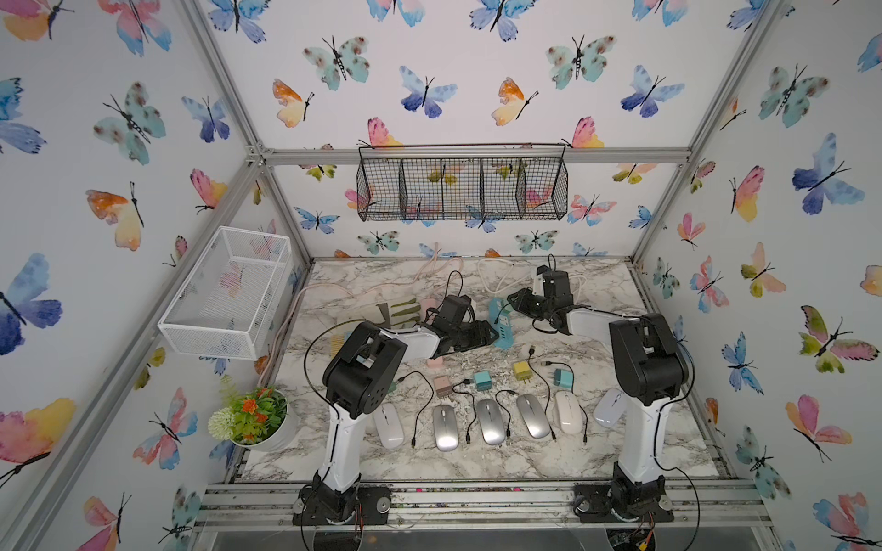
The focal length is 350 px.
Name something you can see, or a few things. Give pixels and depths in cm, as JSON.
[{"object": "teal charger plug", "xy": [483, 380], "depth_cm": 92.5}, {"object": "silver mouse", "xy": [533, 418], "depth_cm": 86.7}, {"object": "silver mouse", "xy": [493, 428], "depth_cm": 85.5}, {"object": "black charging cable white mouse", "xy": [400, 379], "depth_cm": 94.1}, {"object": "silver mouse", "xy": [446, 431], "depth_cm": 83.6}, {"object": "black charging cable silver mouse", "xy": [466, 382], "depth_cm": 94.0}]
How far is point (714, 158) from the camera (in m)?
0.901
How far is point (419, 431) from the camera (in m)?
0.859
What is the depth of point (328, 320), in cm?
107.0
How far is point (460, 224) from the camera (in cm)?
117.4
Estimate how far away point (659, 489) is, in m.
0.655
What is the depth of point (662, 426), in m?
0.599
